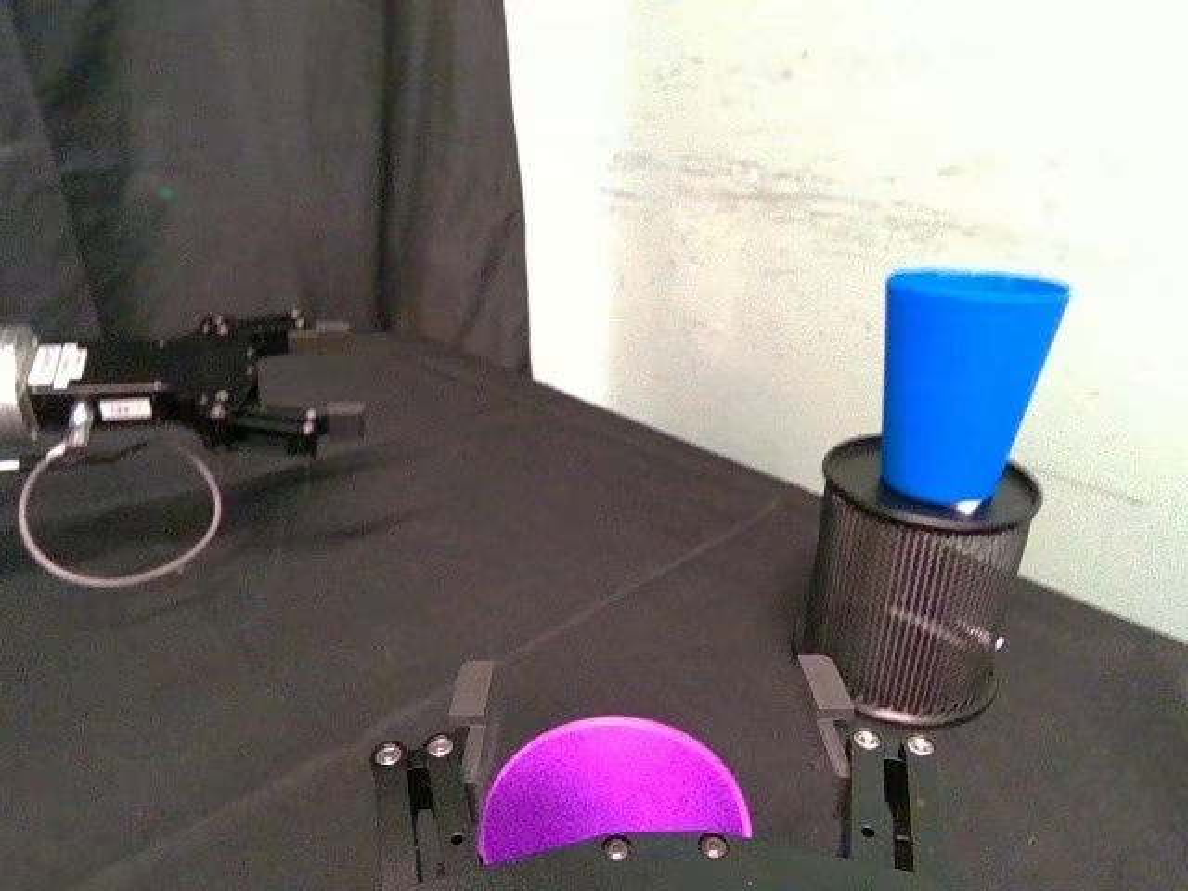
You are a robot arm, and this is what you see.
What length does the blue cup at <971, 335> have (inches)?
3.7in
